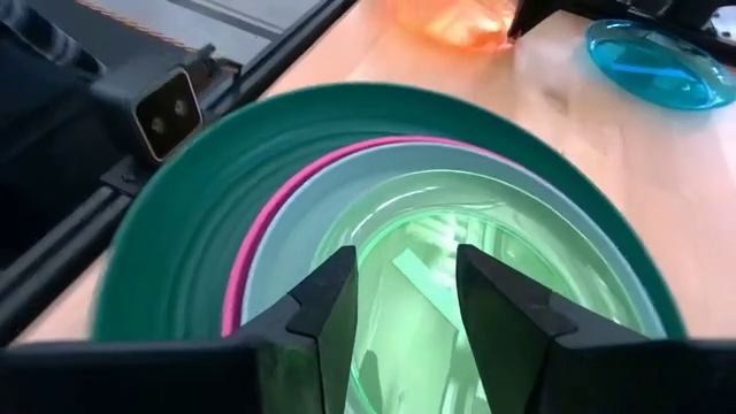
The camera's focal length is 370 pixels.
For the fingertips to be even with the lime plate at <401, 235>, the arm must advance 6.2 cm.
